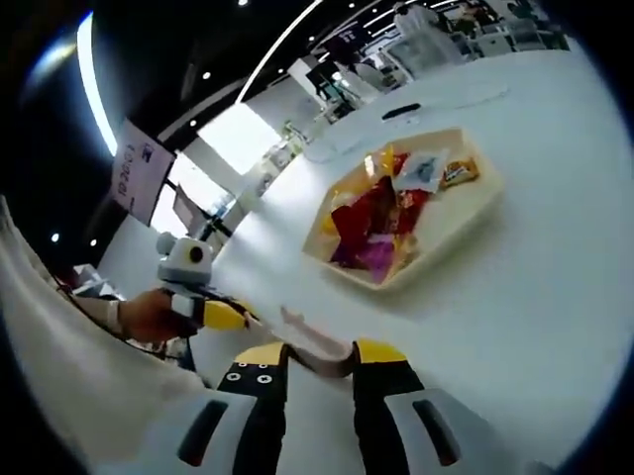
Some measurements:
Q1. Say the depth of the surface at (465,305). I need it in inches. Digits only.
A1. 4.2

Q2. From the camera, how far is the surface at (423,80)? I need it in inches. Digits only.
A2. 21.7

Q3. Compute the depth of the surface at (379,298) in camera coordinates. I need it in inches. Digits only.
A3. 6.2

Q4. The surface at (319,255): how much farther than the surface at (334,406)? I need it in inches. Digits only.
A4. 3.7

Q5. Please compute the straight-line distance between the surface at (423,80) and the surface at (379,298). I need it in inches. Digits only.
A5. 33.8

